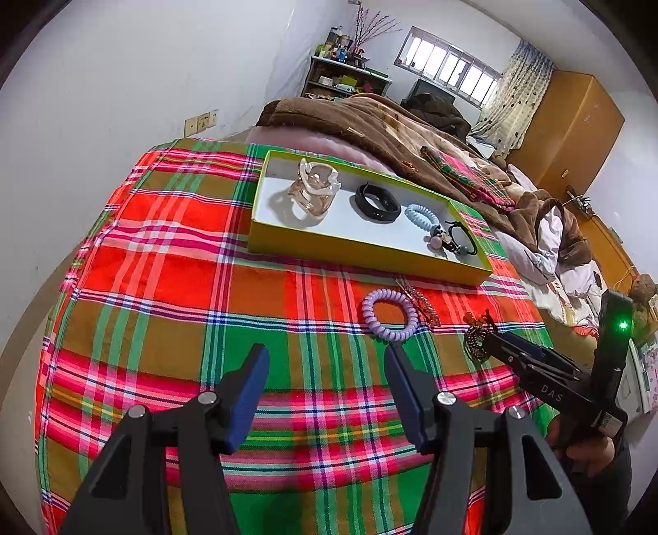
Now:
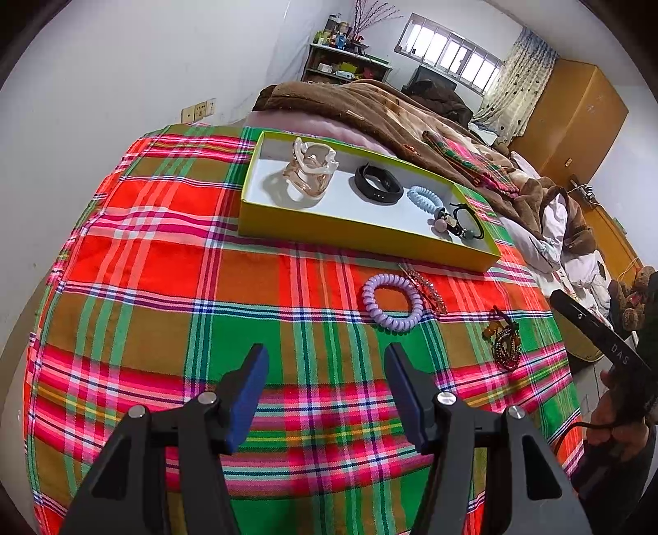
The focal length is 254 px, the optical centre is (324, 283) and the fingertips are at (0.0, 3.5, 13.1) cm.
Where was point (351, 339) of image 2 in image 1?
[352, 348]
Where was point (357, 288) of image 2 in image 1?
[357, 302]
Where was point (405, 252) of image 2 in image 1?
[402, 269]
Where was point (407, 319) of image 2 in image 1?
[403, 331]
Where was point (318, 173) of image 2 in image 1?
[322, 194]
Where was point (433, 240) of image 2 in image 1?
[428, 257]
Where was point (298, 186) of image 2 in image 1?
[303, 205]
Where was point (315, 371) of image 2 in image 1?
[319, 377]
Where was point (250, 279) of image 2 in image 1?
[259, 292]
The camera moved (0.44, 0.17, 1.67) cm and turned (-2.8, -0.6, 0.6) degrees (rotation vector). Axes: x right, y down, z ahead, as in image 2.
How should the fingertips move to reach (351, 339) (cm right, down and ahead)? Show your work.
In image 1: (352, 348)
Lens distortion: small
With the camera's turn undone = (352, 348) rotated by (2.8, 0.6, -0.6) degrees = (355, 335)
Disparity in x = 355 - 351 = 4 px, too small to triangulate
Estimated depth: about 16.4 cm
Right of the camera = (x - centre x) * depth / focal length = (351 - 324) * 16.4 / 254 = 1.7 cm
Down from the camera = (y - centre y) * depth / focal length = (339 - 283) * 16.4 / 254 = 3.6 cm
Offset = (right, down, depth) - fingertips = (1.7, 3.6, 16.4) - (0.0, 3.5, 13.1) = (1.7, 0.1, 3.3) cm
Would closing now pinch that exact spot? no
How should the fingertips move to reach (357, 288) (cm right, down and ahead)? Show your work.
In image 1: (357, 302)
Lens distortion: small
With the camera's turn undone = (357, 302) rotated by (2.8, 0.6, -0.6) degrees = (360, 289)
Disparity in x = 360 - 357 = 3 px, too small to triangulate
Estimated depth: about 19.2 cm
Right of the camera = (x - centre x) * depth / focal length = (357 - 324) * 19.2 / 254 = 2.5 cm
Down from the camera = (y - centre y) * depth / focal length = (288 - 283) * 19.2 / 254 = 0.4 cm
Offset = (right, down, depth) - fingertips = (2.5, 0.4, 19.2) - (0.0, 3.5, 13.1) = (2.5, -3.1, 6.1) cm
Would closing now pinch that exact spot? no
